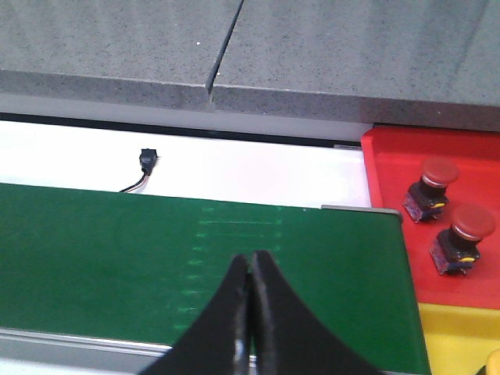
Question: Relative to the red button at <473, 220>, is a rightward gripper move in the camera view a move away from or toward it?
A. away from
B. toward
Answer: B

Question: If this photo were rotated 360 degrees, which side would the yellow tray at <462, 335> be on, left or right?
A. left
B. right
Answer: B

